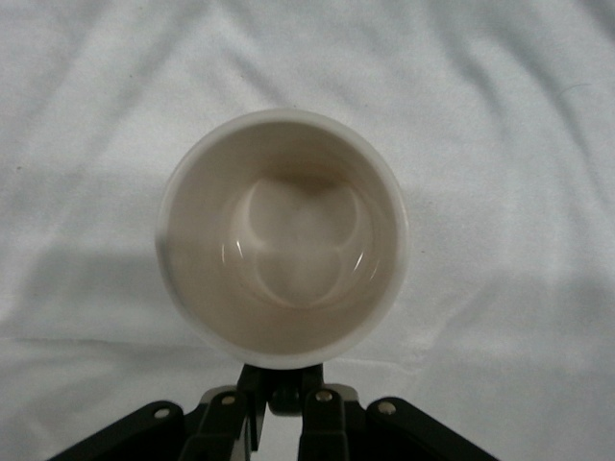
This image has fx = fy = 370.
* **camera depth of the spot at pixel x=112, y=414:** 25.7 cm
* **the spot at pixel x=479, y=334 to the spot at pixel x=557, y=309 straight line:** 5.1 cm
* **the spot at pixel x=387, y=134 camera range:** 24.3 cm
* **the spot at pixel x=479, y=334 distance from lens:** 23.7 cm
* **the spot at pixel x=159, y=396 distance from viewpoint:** 25.4 cm
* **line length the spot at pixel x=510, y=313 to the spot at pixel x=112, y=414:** 27.7 cm
